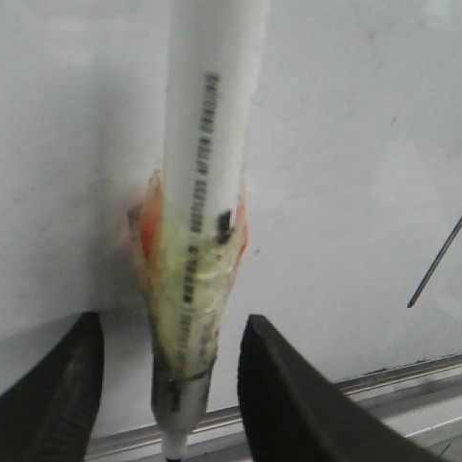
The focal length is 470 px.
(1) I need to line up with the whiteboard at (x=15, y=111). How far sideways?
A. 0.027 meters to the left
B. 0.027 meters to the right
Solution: A.
